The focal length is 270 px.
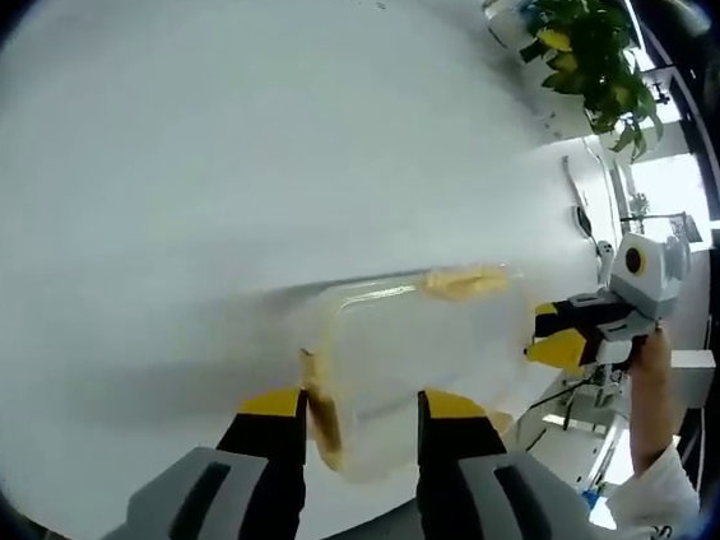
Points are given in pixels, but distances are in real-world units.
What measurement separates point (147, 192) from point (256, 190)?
7.8 cm

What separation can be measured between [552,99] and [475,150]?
1.019ft

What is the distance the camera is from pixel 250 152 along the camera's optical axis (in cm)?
16.2

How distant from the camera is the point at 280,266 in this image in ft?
0.56

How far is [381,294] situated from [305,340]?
0.07 meters

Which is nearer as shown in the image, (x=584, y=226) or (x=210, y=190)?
(x=210, y=190)

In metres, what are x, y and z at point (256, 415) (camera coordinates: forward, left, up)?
(0.077, 0.035, -0.049)

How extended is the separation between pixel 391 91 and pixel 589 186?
0.69m

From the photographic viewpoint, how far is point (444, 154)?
0.24m

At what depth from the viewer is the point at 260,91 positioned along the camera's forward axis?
164 millimetres

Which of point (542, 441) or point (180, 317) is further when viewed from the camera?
point (542, 441)

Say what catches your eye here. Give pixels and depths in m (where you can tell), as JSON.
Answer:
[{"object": "clear plastic container", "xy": [408, 347]}, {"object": "white table", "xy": [217, 143], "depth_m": 0.151}, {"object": "potted green plant", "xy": [586, 54]}]

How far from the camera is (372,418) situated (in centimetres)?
19.3

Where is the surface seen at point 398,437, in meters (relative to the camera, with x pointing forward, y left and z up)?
(0.202, -0.033, -0.147)

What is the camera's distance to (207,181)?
14.8cm

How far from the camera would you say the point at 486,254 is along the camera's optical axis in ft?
0.86

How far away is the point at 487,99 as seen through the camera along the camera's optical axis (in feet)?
0.98

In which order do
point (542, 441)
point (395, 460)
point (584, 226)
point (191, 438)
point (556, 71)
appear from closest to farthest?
point (191, 438) → point (395, 460) → point (556, 71) → point (584, 226) → point (542, 441)
